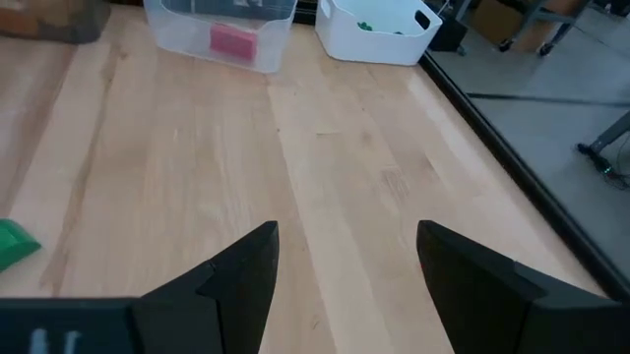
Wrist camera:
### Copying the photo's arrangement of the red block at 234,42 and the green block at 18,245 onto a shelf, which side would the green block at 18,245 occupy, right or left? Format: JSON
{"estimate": "left"}

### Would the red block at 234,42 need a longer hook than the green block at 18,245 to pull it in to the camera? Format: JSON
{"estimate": "yes"}

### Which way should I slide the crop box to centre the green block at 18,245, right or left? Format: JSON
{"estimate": "left"}

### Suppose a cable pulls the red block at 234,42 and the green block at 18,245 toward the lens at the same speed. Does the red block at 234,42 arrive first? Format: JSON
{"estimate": "no"}

